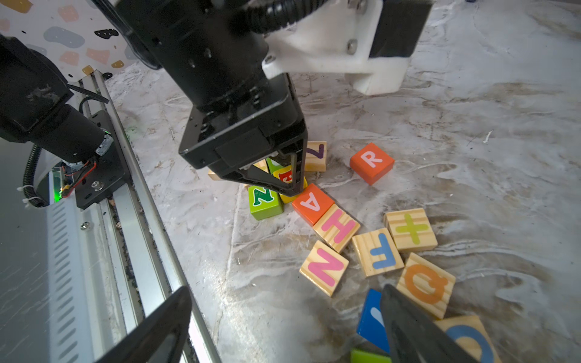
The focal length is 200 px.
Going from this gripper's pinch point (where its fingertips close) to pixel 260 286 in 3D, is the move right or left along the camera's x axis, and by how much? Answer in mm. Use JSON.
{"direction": "left", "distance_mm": 23}

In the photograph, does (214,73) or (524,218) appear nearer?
(214,73)

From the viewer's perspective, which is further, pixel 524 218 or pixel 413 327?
pixel 524 218

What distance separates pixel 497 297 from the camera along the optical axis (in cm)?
14.3

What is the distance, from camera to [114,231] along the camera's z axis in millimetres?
245

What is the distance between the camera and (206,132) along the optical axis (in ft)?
0.352

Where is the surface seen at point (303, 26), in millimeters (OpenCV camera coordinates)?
(10, -78, 111)

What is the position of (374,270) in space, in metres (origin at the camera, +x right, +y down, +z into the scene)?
(0.067, 0.064, 0.154)

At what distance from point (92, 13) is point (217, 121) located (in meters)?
0.603

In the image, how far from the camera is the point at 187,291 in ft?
0.304

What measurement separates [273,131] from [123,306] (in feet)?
0.735

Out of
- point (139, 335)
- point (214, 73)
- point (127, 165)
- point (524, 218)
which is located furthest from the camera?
point (127, 165)

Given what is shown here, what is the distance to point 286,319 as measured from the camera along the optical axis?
0.163 m

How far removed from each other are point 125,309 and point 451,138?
14.17 inches

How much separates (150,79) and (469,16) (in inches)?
22.18

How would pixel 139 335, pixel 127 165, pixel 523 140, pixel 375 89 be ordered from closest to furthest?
pixel 139 335 < pixel 375 89 < pixel 523 140 < pixel 127 165

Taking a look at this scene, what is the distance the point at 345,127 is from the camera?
0.811 ft

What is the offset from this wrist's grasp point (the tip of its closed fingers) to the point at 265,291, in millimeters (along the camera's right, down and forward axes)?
(-18, 40, 81)

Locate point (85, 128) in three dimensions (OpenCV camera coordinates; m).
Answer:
(-0.284, -0.068, 0.288)

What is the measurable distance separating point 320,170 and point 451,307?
145 mm

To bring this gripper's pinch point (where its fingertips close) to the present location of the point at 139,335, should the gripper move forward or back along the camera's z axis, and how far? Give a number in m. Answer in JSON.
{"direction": "back", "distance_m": 0.029}

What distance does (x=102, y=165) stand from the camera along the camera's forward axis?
295mm

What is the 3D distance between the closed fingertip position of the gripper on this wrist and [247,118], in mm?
80

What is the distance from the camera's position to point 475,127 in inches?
8.30

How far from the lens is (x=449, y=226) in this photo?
172 mm

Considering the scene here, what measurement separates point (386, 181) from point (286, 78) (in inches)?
5.83

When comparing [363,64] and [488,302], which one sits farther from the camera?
[488,302]
